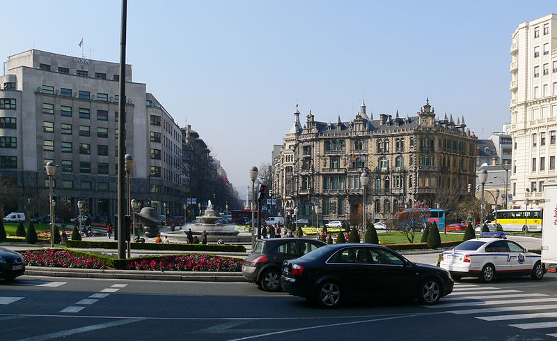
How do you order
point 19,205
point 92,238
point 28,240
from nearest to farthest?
point 28,240 < point 92,238 < point 19,205

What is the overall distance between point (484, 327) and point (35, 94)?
80.6 meters

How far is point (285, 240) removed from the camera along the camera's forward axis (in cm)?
1612

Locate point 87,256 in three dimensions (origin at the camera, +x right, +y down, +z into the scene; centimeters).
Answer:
(-680, 307, 1888)

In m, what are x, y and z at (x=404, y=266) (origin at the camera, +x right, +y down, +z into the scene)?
(3.18, 2.42, 13.34)

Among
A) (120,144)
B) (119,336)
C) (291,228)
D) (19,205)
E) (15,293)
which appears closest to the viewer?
(119,336)

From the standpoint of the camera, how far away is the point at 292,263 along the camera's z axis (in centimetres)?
1323

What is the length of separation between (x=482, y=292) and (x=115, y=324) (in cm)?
1116

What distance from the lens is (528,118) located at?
239 ft

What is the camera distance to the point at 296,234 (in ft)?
188

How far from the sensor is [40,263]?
1886 cm

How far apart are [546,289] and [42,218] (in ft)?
219

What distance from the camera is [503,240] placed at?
19453 millimetres

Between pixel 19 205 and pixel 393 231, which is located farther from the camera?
pixel 19 205

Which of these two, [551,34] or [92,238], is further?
[551,34]

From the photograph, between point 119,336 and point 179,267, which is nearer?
point 119,336

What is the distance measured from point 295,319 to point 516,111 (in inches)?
2868

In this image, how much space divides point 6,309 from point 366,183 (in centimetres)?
1809

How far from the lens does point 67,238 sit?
4053 cm

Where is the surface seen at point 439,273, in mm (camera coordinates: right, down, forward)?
(4173, 2650, 13742)

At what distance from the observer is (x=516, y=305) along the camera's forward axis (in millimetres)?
13727

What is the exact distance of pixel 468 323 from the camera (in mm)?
11117

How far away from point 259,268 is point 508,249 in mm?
9816
